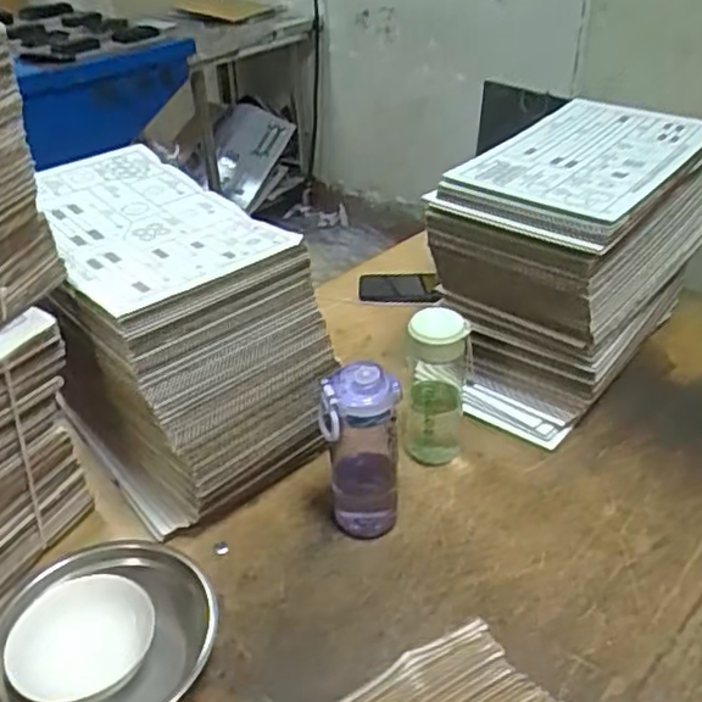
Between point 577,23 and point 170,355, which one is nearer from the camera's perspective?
point 170,355

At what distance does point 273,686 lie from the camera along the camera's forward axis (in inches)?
28.88

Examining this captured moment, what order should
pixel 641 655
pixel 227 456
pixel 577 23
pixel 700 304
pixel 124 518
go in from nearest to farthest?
pixel 641 655 < pixel 227 456 < pixel 124 518 < pixel 700 304 < pixel 577 23

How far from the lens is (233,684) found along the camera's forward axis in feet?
2.423

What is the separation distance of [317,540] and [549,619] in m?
0.272

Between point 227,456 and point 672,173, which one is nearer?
point 227,456

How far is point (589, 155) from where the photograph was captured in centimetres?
103.7

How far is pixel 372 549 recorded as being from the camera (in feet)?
2.854

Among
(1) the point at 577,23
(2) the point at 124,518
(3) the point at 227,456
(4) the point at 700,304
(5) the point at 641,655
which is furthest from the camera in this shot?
(1) the point at 577,23

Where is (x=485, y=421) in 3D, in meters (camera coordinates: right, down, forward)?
(0.181, 0.094, 1.019)

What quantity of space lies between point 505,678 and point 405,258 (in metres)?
0.981

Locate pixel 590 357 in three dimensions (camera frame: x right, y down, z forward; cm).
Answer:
(30.0, 0.8, 94.7)

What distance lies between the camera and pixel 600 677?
0.731 metres

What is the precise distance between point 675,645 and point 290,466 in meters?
0.469

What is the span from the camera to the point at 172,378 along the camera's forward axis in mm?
764

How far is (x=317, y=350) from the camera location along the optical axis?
2.896 feet

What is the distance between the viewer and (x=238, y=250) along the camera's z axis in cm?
83.3

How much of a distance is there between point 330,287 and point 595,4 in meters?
1.322

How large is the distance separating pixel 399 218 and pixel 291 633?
2.288 m

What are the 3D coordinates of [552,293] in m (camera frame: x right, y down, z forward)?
(0.253, -0.073, 0.948)

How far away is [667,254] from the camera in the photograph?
1071 millimetres

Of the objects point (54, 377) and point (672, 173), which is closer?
point (54, 377)

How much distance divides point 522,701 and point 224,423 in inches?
17.52
